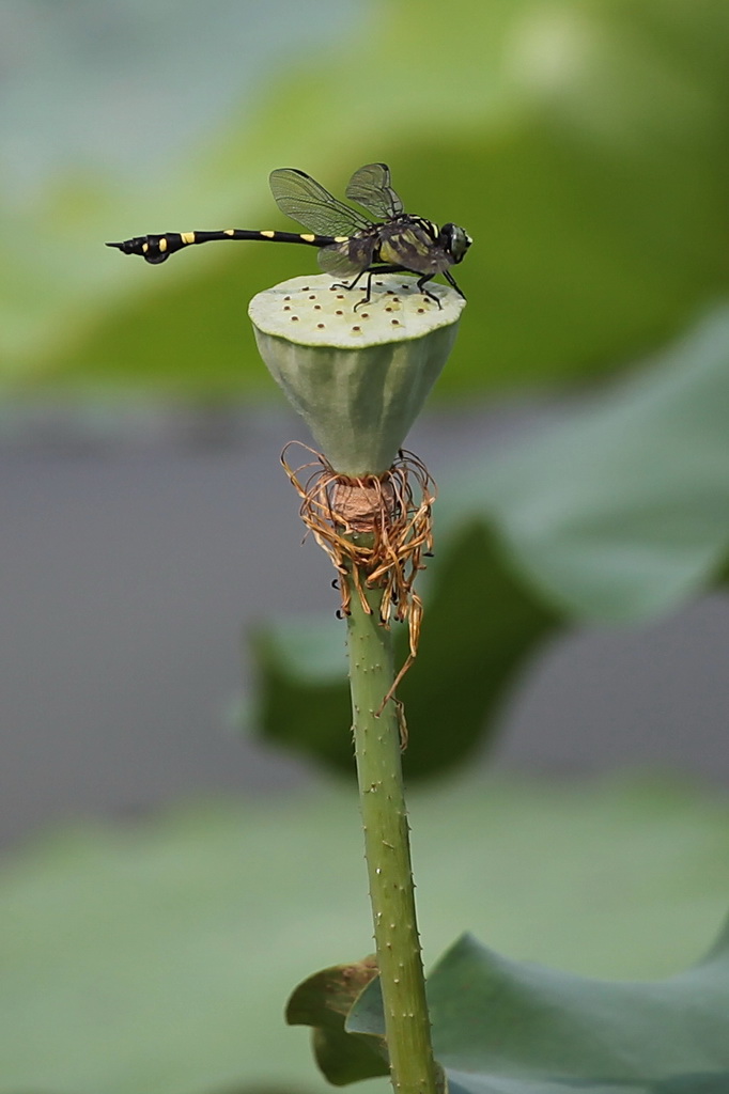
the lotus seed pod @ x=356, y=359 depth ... 15.4in.
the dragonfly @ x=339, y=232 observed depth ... 17.5in.
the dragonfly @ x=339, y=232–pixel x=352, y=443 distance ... 2.4in.
